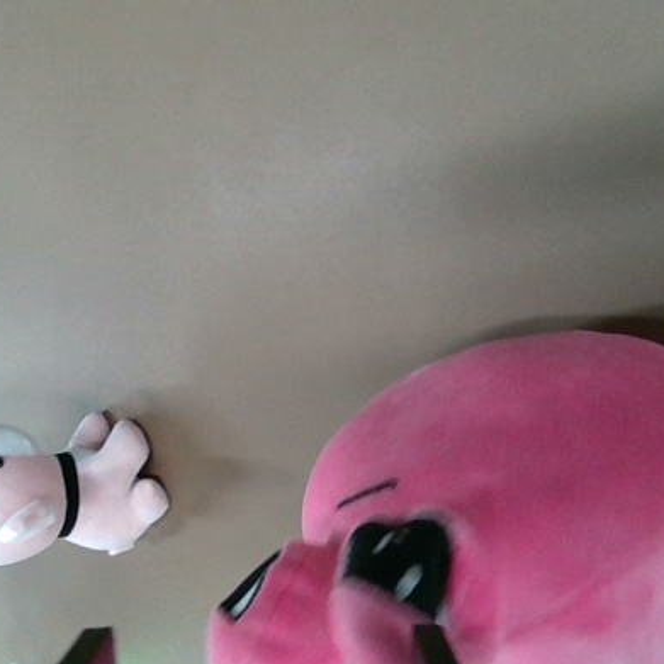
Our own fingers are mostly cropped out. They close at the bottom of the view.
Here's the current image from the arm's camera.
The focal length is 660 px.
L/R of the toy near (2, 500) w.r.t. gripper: left
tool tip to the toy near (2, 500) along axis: 32.3 cm
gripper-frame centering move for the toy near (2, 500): left by 21.3 cm; down by 4.5 cm
